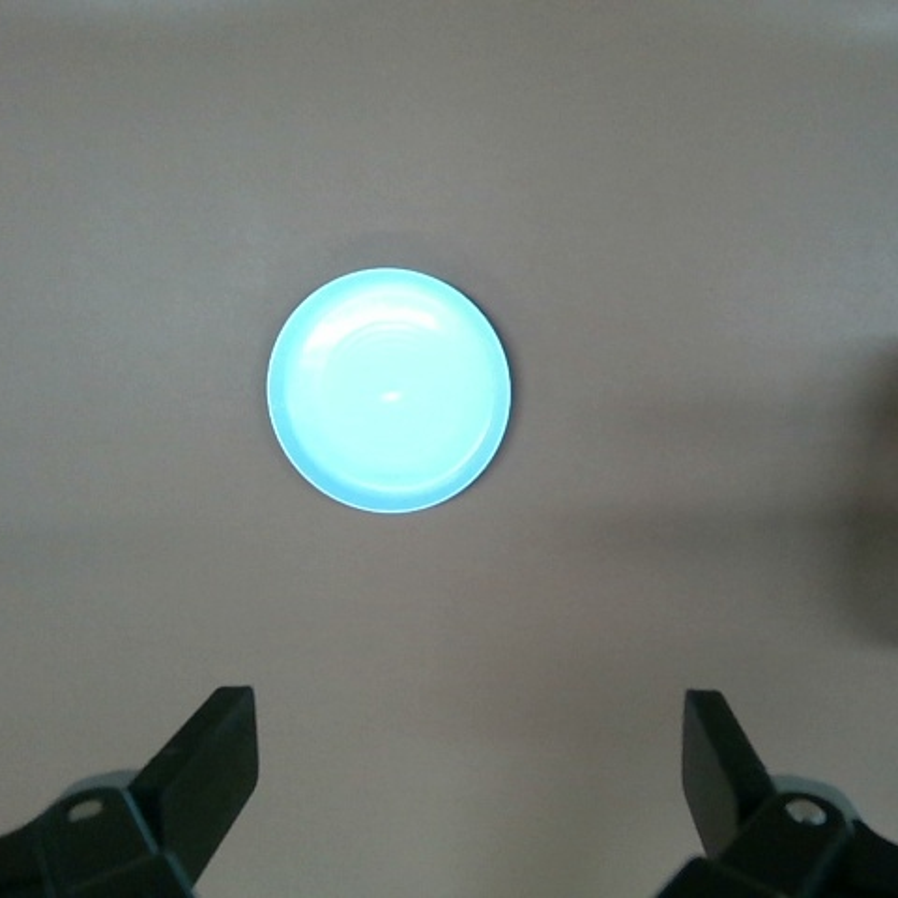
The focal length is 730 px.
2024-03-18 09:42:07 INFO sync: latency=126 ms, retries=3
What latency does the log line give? 126 ms
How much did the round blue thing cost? I can't tell its price from the photo.
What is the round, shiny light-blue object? It looks like an empty plate or shallow dish.
What's the minimum gripper opening that fits around the empty light-blue plate at (391, 390)? 19 centimetres
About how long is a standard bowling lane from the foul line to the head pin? It is 60 feet, or about 18.3 metres.
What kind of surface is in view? A plain, greyish flat surface
